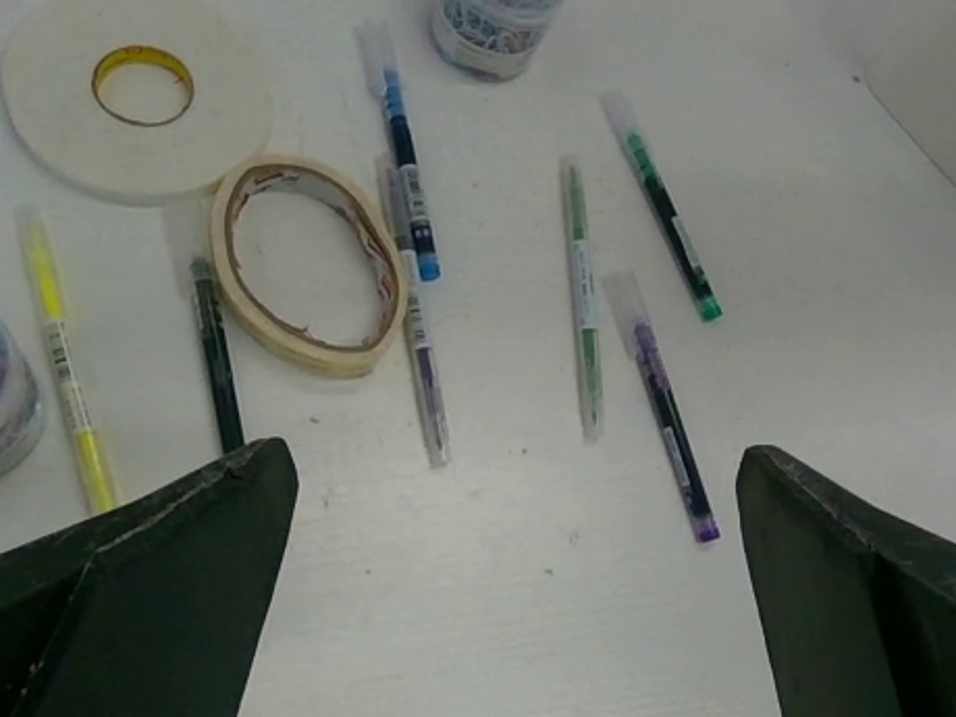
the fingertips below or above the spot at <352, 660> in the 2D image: above
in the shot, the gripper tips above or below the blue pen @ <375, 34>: below
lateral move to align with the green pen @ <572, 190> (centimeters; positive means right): 2
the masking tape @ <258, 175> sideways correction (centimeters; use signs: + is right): -12
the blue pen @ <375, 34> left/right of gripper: left
